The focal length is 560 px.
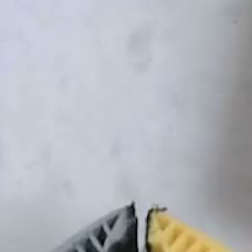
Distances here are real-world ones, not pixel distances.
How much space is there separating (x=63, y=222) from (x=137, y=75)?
64 mm

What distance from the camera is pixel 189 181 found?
19.5cm

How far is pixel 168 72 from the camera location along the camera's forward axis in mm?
219

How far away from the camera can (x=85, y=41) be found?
0.234 m

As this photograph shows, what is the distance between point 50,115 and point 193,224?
0.235ft

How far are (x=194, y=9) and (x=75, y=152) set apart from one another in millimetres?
79

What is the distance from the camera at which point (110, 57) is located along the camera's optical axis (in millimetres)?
228

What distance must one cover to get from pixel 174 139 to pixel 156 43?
4.5 cm

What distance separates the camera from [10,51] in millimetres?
239

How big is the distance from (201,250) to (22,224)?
9.9cm

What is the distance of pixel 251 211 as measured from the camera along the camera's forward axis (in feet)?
0.611

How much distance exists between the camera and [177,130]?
0.206 metres

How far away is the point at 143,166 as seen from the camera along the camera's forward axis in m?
0.202

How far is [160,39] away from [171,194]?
0.225 feet

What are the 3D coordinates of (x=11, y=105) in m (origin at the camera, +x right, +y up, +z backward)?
(-0.045, 0.008, -0.226)

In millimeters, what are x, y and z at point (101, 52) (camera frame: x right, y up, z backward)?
(-10, 30, -230)

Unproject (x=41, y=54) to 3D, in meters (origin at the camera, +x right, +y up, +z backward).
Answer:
(-0.035, 0.030, -0.235)

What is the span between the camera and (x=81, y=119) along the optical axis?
0.216 meters
